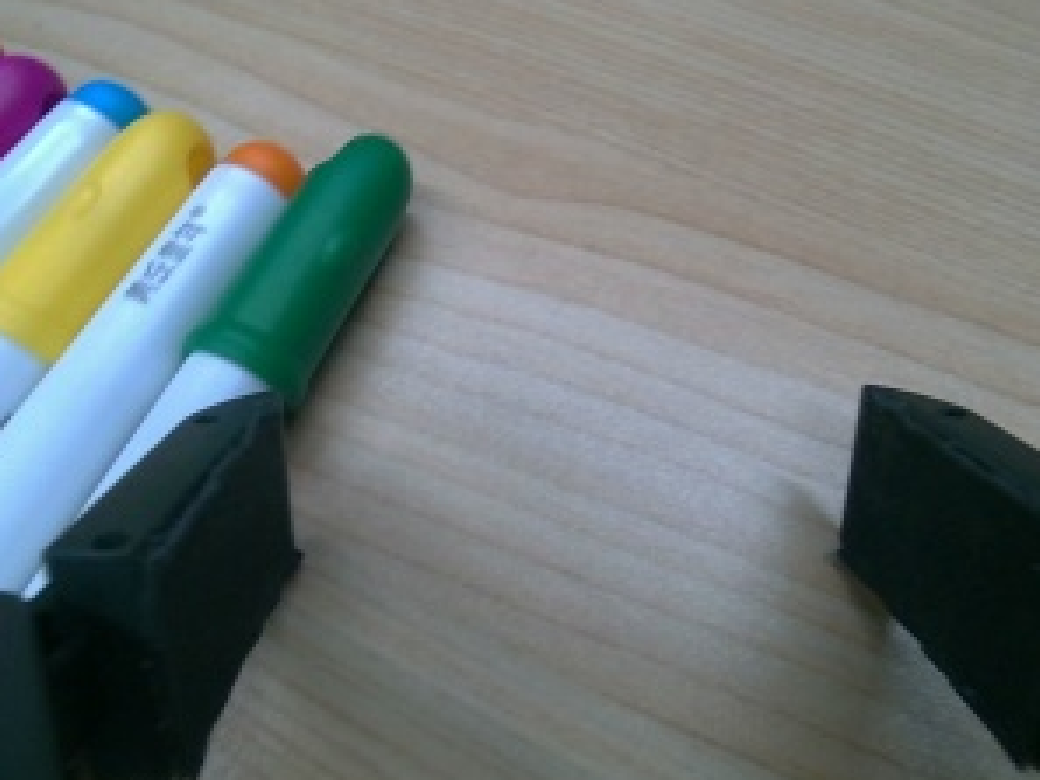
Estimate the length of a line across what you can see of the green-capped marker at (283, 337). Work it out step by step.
Actual size: about 1.6 cm
Endpoints: (221, 300), (320, 359)
Size in the image = sqrt((320 - 221)^2 + (359 - 300)^2) = 115 px
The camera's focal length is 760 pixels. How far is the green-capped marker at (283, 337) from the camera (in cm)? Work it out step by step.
Distance = focal length * actual size / size in the image = 760 * 1.6 / 115 = 10.6 cm
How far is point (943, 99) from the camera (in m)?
0.147
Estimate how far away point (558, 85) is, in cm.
14.9
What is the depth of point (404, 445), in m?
0.111
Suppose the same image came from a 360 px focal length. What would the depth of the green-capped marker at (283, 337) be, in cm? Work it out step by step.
Distance = focal length * actual size / size in the image = 360 * 1.6 / 115 = 5.0 cm
